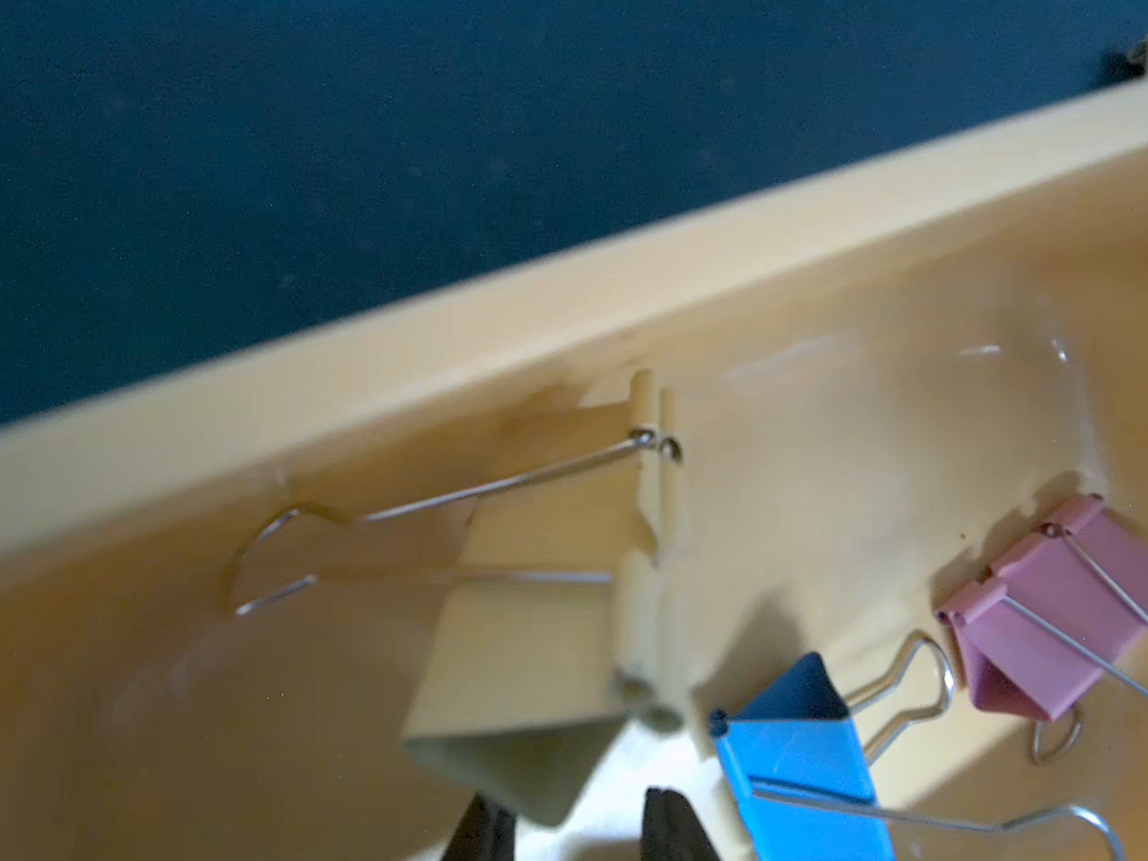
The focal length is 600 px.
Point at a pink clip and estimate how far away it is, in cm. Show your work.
Pixel: (1025, 674)
Opposite edges: (970, 694), (1127, 533)
Apparent size = √((1127 - 970)² + (694 - 533)²) = 225 px
Real size ≈ 4.9 cm
Depth = focal length × real size / apparent size = 600 × 4.9 / 225 = 13.1 cm
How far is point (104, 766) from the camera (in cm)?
8.9
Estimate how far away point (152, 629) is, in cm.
8.9
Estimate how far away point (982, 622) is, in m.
0.13
